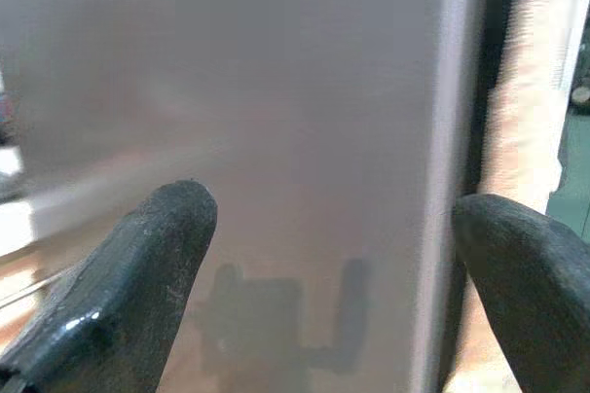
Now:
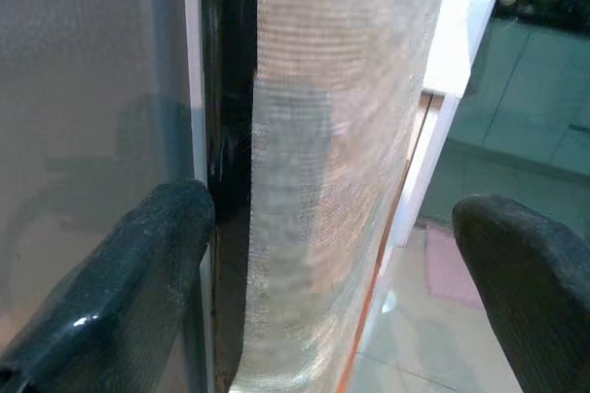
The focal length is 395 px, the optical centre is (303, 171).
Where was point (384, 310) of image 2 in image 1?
out of view
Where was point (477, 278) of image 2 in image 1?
on the gripper
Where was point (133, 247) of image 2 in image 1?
on the gripper
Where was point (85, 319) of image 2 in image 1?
on the gripper
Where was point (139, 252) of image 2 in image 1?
on the gripper
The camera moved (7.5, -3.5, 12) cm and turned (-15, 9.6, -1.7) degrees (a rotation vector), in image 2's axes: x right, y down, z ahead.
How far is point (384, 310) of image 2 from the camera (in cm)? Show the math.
In image 1: out of view, so can't triangulate
Estimated depth ≈ 101.3 cm
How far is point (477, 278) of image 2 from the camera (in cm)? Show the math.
In image 1: it moves with the camera, so can't triangulate
Estimated depth ≈ 9.0 cm
